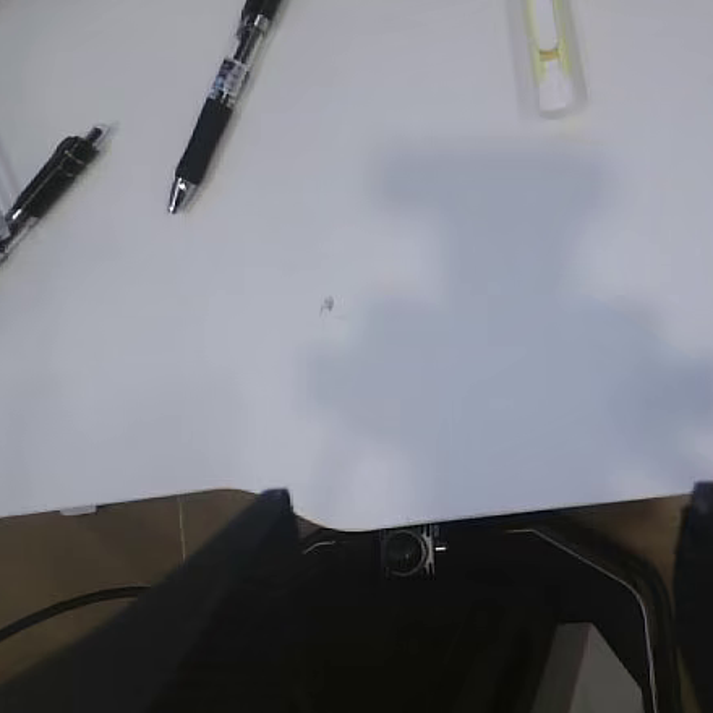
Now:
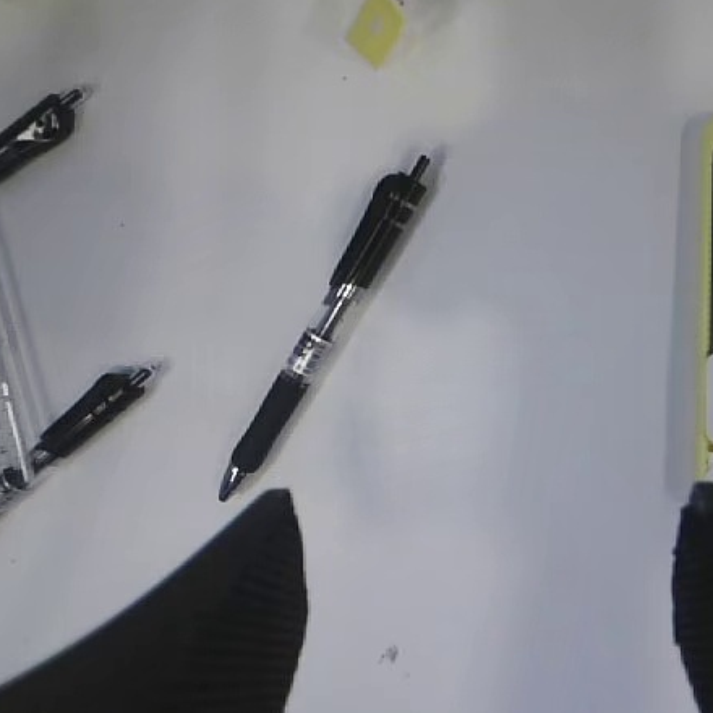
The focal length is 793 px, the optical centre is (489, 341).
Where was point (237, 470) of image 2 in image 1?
[182, 181]
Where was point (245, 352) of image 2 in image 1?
[179, 100]
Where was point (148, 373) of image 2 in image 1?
[99, 132]
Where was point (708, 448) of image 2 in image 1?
[541, 56]
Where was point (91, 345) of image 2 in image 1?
[51, 129]
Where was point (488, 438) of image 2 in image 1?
[381, 112]
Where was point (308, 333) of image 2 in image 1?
[227, 59]
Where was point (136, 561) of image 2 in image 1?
[106, 292]
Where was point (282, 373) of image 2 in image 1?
[209, 97]
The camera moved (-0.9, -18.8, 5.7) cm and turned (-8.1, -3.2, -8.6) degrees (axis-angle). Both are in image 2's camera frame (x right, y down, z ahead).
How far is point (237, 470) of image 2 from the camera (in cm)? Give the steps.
Same point in image 1: (182, 181)
Lens distortion: small
Corrected for the turn = (182, 181) rotated by (8.1, 3.2, 8.6) degrees = (256, 22)
Parallax in y = 22 - 470 = -448 px
Pixels from centre = 22 - 341 = -319 px
Depth = (focal length * move down - pixels from centre * move ahead) / parallax = (793 * (-18.8) - (-319) * 5.7) / (-448) = (-14908.4 - (-1818.3)) / (-448) = -13090.1 / (-448) = 29.2 cm
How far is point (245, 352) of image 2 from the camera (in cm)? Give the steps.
Same point in image 1: (179, 100)
Lens distortion: small
Corrected for the turn = (179, 100) rotated by (8.1, 3.2, 8.6) degrees = (262, -66)
Parallax in y = -66 - 352 = -418 px
Pixels from centre = -66 - 341 = -407 px
Depth = (focal length * move down - pixels from centre * move ahead) / parallax = (793 * (-18.8) - (-407) * 5.7) / (-418) = (-14908.4 - (-2319.9)) / (-418) = -12588.5 / (-418) = 30.1 cm
